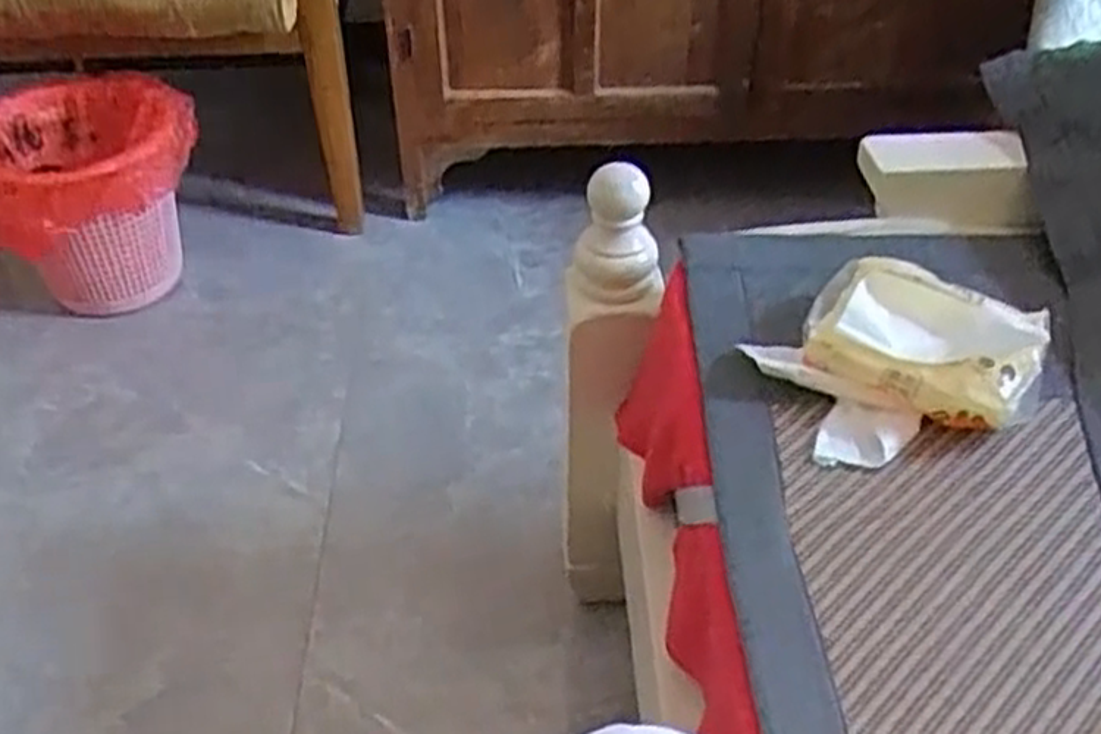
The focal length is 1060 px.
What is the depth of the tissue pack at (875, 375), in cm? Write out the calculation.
Opposite edges: (736, 345), (1050, 345)
Real span ≈ 18.5 cm
Span in pixels = 1050 − 736 = 314 px
Depth = focal length × real span / span in pixels = 1060 × 18.5 / 314 = 62.5 cm
